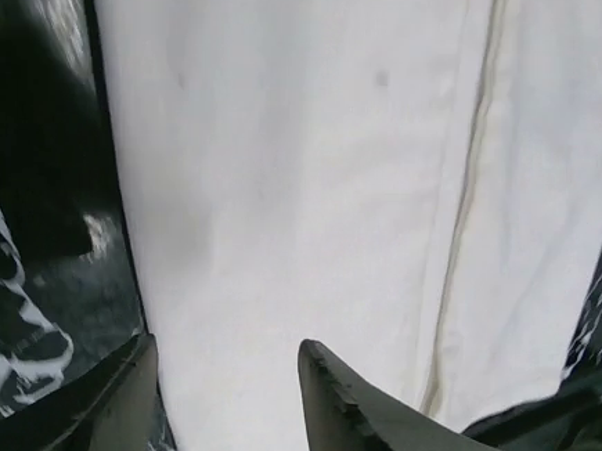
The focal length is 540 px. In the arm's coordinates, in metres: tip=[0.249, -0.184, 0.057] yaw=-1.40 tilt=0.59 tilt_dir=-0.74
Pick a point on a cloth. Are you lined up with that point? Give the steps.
Cloth: pixel (295, 87)
Where the gripper would land: (169, 283)
Error right in the image ≈ 0.044 m
Error up in the image ≈ 0.060 m
Image right, in the arm's axes = (cos(yaw), sin(yaw)) = (cos(-1.40), sin(-1.40)) = (0.170, -0.985)
Image up, in the arm's axes = (-sin(yaw), cos(yaw)) = (0.985, 0.170)
Move = error right × image right + error up × image up = 0.044 × (0.170, -0.985) + 0.060 × (0.985, 0.170) = (0.067, -0.033) m
Target = tip + move = (0.249, -0.184) + (0.067, -0.033) = (0.316, -0.217) m
Distance to move = √(0.067² + (-0.033)²) = 0.075 m
Lined up (within 0.02 m)? 0.075 ≥ 0.02, so no
